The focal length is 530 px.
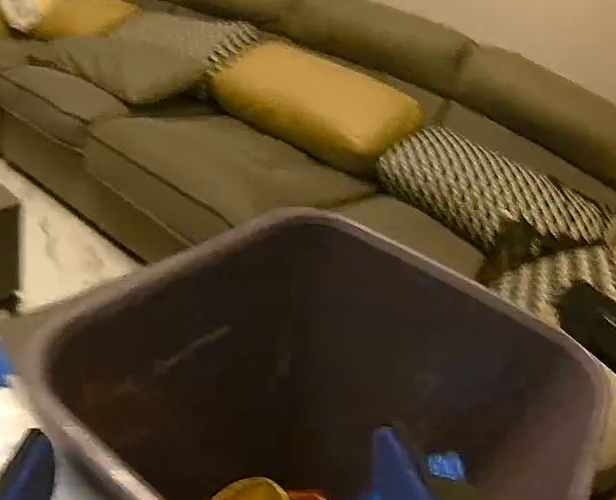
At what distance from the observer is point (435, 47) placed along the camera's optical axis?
157.5 centimetres

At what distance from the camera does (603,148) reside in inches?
54.90

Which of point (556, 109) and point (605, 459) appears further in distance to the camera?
point (556, 109)

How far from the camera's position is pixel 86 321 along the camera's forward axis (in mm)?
222

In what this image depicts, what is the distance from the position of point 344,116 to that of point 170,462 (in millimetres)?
1306

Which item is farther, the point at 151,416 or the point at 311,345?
the point at 311,345

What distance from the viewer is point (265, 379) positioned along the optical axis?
370 mm

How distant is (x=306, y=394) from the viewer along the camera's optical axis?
380 mm

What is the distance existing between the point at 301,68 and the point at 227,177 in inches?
23.35

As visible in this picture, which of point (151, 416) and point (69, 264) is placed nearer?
point (151, 416)

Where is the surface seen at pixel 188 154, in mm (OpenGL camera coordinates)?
(-291, 241, -1268)

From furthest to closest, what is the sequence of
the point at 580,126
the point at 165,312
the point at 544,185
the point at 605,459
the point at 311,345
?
1. the point at 580,126
2. the point at 544,185
3. the point at 605,459
4. the point at 311,345
5. the point at 165,312

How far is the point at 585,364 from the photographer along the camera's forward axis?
269 millimetres

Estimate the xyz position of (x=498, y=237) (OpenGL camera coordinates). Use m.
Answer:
(0.423, 0.033, -1.111)

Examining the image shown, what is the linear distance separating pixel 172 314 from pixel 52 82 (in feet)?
5.198

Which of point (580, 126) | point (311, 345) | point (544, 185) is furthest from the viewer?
point (580, 126)

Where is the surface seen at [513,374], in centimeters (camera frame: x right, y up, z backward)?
(12.9, -7.3, -30.1)

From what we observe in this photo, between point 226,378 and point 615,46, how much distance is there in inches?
67.98

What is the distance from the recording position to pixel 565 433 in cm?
25.1

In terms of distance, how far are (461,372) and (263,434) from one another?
0.161 meters

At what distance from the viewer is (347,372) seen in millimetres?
363

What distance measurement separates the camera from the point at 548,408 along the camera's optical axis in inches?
11.11

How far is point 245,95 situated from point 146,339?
1.462m
